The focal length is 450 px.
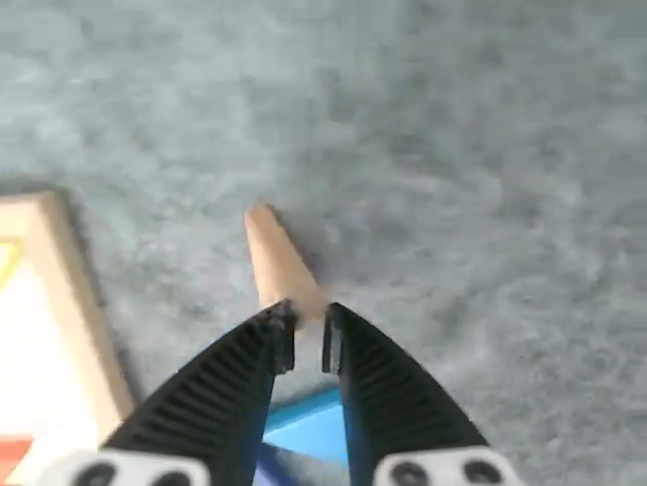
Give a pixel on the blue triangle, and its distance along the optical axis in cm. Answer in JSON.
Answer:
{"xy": [304, 426], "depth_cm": 14.5}

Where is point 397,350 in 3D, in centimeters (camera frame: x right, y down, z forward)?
(1.5, 2.5, 10.6)

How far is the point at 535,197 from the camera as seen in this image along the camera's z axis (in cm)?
12.1

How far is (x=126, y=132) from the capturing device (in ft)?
0.388

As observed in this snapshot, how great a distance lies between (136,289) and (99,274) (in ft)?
0.037

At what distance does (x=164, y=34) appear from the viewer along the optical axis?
0.109 m

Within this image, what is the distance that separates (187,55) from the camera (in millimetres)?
110

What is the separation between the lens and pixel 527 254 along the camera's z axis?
0.419 ft

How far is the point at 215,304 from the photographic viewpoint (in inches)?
5.42

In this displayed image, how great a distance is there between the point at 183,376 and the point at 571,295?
0.352ft

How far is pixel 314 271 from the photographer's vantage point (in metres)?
0.132

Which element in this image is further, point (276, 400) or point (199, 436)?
point (276, 400)

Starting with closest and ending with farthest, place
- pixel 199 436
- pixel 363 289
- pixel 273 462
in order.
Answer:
pixel 199 436 → pixel 363 289 → pixel 273 462

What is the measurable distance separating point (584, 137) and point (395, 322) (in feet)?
0.233

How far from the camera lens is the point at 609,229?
124mm

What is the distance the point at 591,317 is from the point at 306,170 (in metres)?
0.094

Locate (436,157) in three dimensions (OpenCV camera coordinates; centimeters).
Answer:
(2.7, -2.2, 11.8)

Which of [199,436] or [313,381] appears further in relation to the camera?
[313,381]
